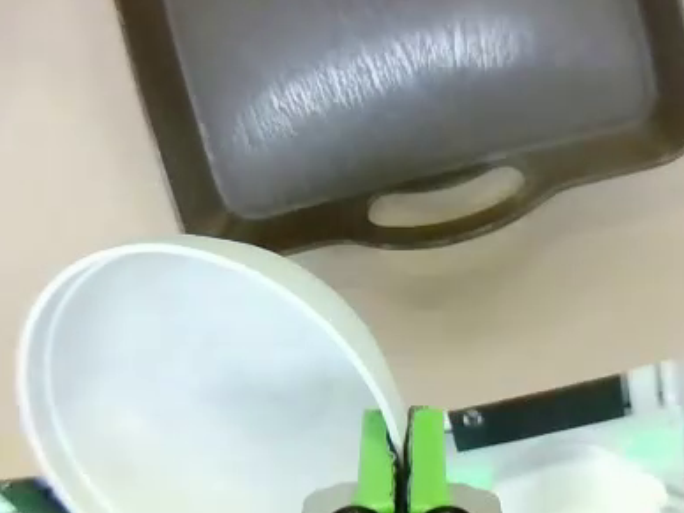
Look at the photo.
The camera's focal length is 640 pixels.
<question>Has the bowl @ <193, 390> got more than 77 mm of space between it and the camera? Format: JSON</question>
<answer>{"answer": true}</answer>
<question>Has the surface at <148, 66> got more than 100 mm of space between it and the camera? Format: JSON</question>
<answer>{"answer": true}</answer>
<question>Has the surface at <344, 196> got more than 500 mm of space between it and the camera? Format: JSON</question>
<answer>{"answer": false}</answer>
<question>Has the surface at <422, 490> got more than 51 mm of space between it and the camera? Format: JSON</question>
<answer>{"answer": true}</answer>
